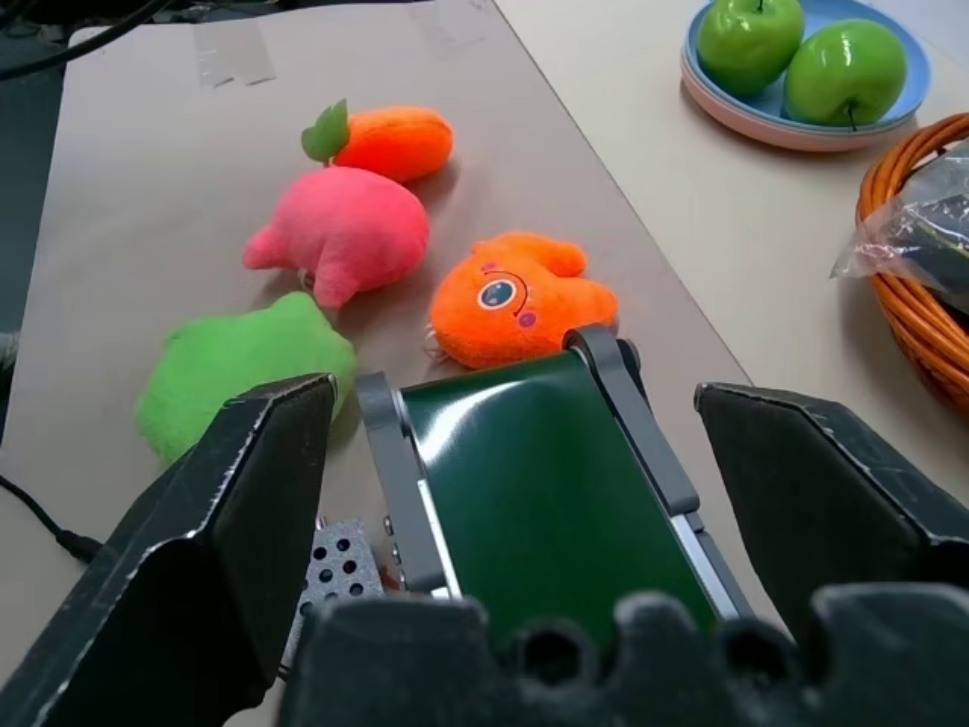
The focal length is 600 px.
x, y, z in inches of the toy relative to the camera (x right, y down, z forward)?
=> (-4.8, -0.1, 11.0)
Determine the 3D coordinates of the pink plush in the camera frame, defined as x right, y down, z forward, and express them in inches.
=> (-2.7, -2.9, 12.7)
